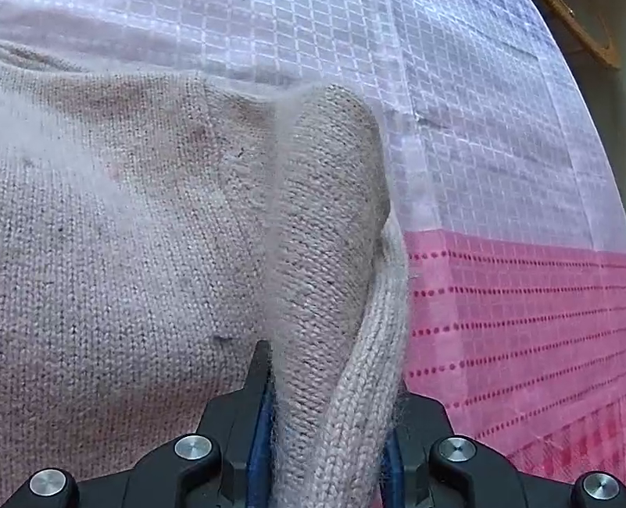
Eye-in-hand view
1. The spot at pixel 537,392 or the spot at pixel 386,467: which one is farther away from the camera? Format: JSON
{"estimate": "spot at pixel 537,392"}
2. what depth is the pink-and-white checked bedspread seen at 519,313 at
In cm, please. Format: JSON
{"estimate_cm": 29.4}
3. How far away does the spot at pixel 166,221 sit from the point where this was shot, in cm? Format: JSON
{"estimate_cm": 15.7}
